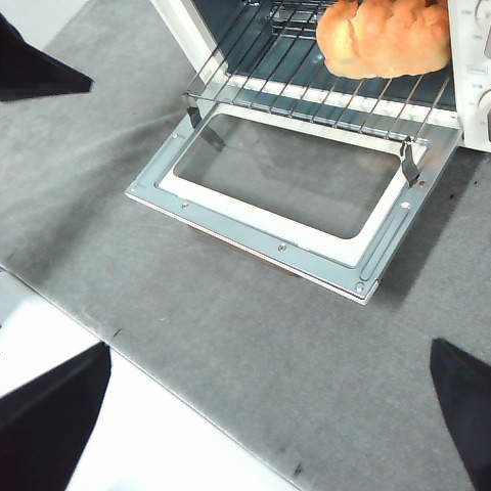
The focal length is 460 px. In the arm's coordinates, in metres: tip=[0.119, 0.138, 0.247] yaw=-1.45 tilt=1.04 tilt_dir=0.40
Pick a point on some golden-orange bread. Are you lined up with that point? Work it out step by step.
Golden-orange bread: at (375, 38)
Going straight down, the gripper lands at: (418, 478)
Gap right in the image ~ 0.039 m, after correcting for the viewing angle (in raw pixels, the point is left of the landing spot)
Gap up in the image ~ 0.270 m
Image right, in the arm's axes = (cos(yaw), sin(yaw)) = (cos(-1.45), sin(-1.45)) = (0.121, -0.993)
Image up, in the arm's axes = (-sin(yaw), cos(yaw)) = (0.993, 0.121)
Move = gap right * image right + gap up * image up = 0.039 * (0.121, -0.993) + 0.270 * (0.993, 0.121) = (0.273, -0.006) m
Target = tip + move = (0.119, 0.138) + (0.273, -0.006) = (0.392, 0.132) m
Distance to move = sqrt(0.273**2 + (-0.006)**2) = 0.273 m
Lined up (within 0.02 m)? 0.273 >= 0.02, so no
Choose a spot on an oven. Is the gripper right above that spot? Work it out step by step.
Oven: at (300, 164)
Going straight down, the gripper lands at: (418, 478)
Gap right in the image ~ -0.063 m
Gap up in the image ~ 0.287 m
Image right, in the arm's axes = (cos(yaw), sin(yaw)) = (cos(-1.45), sin(-1.45)) = (0.121, -0.993)
Image up, in the arm's axes = (-sin(yaw), cos(yaw)) = (0.993, 0.121)
Move = gap right * image right + gap up * image up = -0.063 * (0.121, -0.993) + 0.287 * (0.993, 0.121) = (0.277, 0.097) m
Target = tip + move = (0.119, 0.138) + (0.277, 0.097) = (0.396, 0.235) m
Distance to move = sqrt(0.277**2 + 0.097**2) = 0.293 m
Lined up (within 0.02 m)? 0.293 >= 0.02, so no
